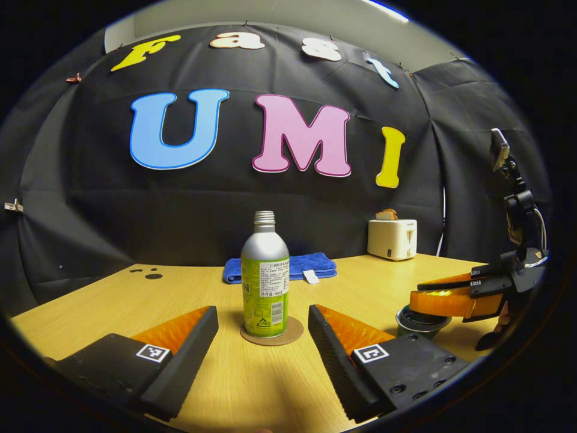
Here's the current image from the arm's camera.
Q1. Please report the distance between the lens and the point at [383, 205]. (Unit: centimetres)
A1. about 77.8 centimetres

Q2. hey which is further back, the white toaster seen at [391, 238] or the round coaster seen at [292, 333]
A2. the white toaster

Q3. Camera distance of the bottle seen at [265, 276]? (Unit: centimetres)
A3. about 22.4 centimetres

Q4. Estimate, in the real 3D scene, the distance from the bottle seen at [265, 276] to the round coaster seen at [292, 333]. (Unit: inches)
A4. about 5.0 inches

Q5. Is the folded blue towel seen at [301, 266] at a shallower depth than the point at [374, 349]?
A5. no

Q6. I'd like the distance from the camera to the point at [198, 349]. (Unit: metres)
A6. about 0.081 metres

